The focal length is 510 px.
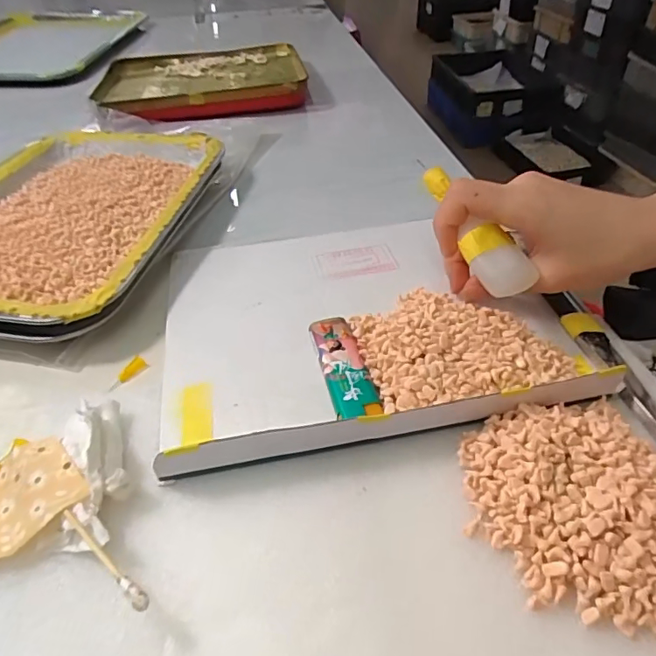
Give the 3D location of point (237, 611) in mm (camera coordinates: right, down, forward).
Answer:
(-36, 112, 201)

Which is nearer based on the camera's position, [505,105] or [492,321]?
[492,321]

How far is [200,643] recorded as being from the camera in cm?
19.3

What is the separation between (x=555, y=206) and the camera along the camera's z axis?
0.269 m

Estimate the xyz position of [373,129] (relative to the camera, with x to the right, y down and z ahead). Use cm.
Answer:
(4.8, -21.2, 54.3)

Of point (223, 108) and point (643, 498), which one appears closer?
point (643, 498)

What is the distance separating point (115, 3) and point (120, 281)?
1083 mm

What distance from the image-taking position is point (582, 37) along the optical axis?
199.3 cm

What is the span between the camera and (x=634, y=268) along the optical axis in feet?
0.902

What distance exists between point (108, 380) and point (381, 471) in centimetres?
16.8

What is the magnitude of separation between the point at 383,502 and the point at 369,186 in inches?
12.87

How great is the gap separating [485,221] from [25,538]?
266mm

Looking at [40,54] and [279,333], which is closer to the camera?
[279,333]

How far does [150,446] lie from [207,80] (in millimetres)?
537

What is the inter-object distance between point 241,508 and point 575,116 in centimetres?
233.8

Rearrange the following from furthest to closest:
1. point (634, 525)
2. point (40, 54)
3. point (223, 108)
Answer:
point (40, 54)
point (223, 108)
point (634, 525)

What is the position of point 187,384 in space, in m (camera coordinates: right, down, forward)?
(-0.078, 0.031, 0.282)

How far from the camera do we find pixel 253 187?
476mm

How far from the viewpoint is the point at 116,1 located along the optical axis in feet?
3.584

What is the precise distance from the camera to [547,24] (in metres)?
2.259

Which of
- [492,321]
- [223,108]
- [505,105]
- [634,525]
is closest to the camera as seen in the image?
[634,525]

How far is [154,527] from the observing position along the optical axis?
227mm

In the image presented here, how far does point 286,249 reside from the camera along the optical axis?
0.388 meters
